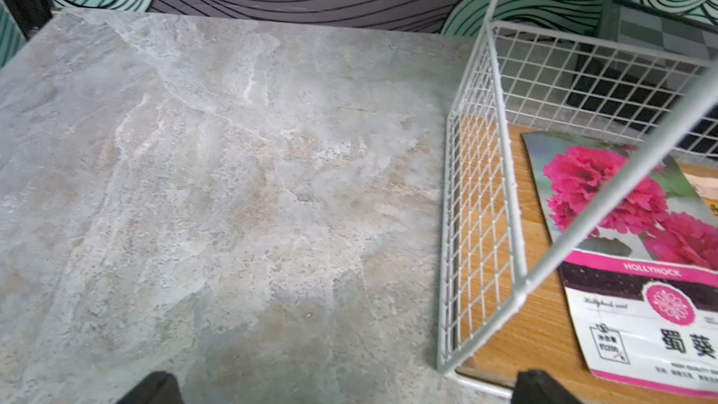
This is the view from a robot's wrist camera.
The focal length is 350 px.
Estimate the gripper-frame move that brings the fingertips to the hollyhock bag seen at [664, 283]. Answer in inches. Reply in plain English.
The fingertips will meet the hollyhock bag seen at [664, 283] after a gripper-frame move of 7.3 in to the right, 2.0 in down and 3.8 in forward.

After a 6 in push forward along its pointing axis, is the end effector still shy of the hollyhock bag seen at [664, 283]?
no

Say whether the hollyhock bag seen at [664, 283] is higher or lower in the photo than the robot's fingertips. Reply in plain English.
In the photo, the hollyhock bag seen at [664, 283] appears higher than the robot's fingertips.

